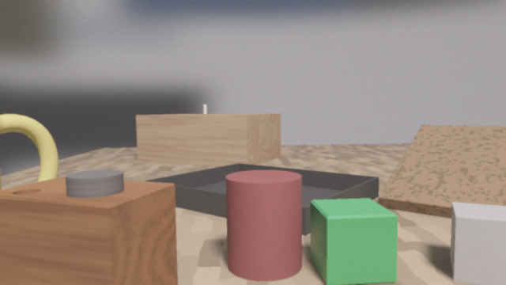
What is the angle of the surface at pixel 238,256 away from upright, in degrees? 0 degrees
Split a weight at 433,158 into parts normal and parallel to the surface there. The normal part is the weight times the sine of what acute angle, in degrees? 65 degrees
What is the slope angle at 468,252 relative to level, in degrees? 90 degrees
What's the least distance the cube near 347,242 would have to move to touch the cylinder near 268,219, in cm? 0.6 cm
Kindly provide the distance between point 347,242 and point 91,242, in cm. 10.4 cm
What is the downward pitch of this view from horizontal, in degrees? 5 degrees
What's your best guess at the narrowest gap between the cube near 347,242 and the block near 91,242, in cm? 6.5 cm
